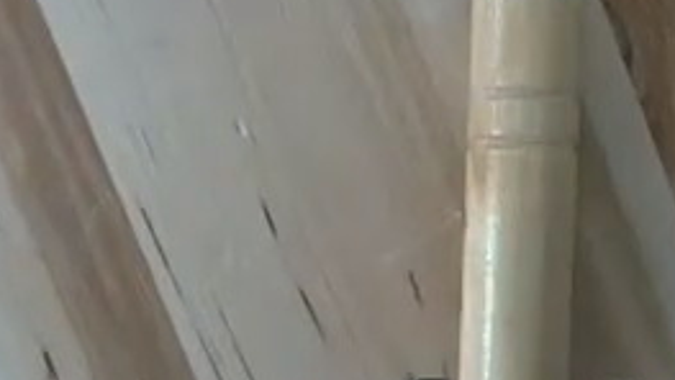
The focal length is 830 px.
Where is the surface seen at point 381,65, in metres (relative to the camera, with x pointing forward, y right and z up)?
(0.141, 0.008, 0.020)

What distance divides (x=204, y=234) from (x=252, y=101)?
25mm

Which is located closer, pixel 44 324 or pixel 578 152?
pixel 578 152

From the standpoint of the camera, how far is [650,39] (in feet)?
0.428

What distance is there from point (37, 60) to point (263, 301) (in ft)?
0.189

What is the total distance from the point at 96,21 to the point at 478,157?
0.072m

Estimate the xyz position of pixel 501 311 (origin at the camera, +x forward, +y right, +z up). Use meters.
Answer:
(0.124, 0.025, -0.018)

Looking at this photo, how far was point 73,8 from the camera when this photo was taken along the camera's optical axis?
6.07 inches

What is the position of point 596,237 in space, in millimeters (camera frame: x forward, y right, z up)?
(133, 43, -8)

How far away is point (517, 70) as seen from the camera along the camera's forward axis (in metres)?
0.122

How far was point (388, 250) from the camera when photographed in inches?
5.58

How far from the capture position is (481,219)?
12.6 cm

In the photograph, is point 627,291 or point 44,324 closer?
point 627,291

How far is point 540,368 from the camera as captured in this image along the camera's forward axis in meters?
0.122

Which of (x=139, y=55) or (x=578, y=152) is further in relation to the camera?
(x=139, y=55)

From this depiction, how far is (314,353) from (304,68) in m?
0.049

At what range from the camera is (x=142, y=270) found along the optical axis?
0.500 ft

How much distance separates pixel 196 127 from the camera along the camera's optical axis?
0.149 m

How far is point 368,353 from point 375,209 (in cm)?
2.5

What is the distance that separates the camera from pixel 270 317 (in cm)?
14.7
